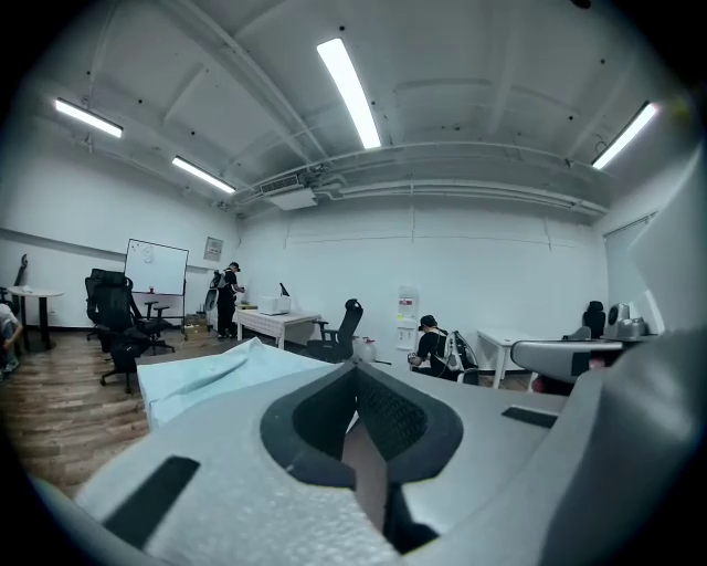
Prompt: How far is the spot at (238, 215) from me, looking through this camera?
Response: I'd estimate 395.1 cm.

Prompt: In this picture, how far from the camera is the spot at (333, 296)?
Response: Its depth is about 295.3 cm.

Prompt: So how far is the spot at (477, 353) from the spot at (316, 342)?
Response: Estimated: 243.6 cm.

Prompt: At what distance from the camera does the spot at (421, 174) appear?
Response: I'd estimate 247.5 cm.

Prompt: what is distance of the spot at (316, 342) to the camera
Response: Close to 226.5 cm.

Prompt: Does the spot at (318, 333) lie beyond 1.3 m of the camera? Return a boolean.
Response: True

